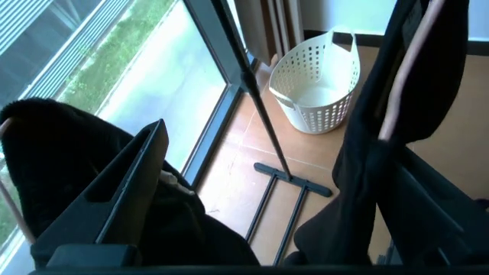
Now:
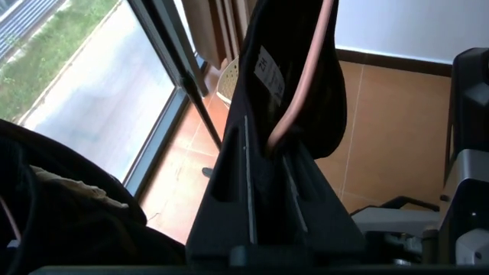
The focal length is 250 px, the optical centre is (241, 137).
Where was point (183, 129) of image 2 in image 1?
[235, 125]
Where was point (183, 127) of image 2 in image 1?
[235, 124]
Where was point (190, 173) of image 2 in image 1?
[242, 167]
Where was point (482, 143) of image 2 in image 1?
out of view
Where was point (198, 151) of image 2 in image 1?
[249, 147]
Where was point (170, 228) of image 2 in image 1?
[224, 221]
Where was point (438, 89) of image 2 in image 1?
out of view
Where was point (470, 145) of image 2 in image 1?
out of view
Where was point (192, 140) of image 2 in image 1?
[244, 136]
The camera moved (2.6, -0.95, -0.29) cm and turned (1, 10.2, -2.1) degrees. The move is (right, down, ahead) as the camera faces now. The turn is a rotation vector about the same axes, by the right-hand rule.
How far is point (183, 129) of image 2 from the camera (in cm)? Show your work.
Same point in image 1: (235, 125)
Lens distortion: small
Corrected for the turn = (235, 125) rotated by (-1, -10.2, 2.1) degrees = (190, 128)
Disparity in x = 190 - 183 = 7 px, too small to triangulate
Estimated depth ≈ 148.4 cm
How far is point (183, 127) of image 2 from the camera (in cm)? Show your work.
Same point in image 1: (235, 124)
Lens distortion: small
Corrected for the turn = (235, 124) rotated by (-1, -10.2, 2.1) degrees = (190, 127)
Disparity in x = 190 - 183 = 7 px, too small to triangulate
Estimated depth ≈ 149.0 cm
